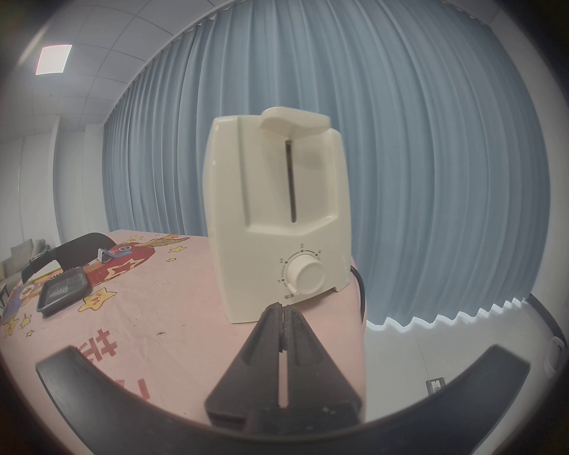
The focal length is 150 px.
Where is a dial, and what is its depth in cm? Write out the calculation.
Position in the image: (305, 274)
Edges: (283, 275), (324, 273)
Span in the image = sqrt((324 - 283)^2 + (275 - 273)^2) = 41 px
Physical span ≈ 3.1 cm
Distance = focal length * physical span / span in the image = 150 * 3.1 / 41 = 11.3 cm
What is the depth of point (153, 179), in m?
1.140
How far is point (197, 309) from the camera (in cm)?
12.6
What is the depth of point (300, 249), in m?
0.114
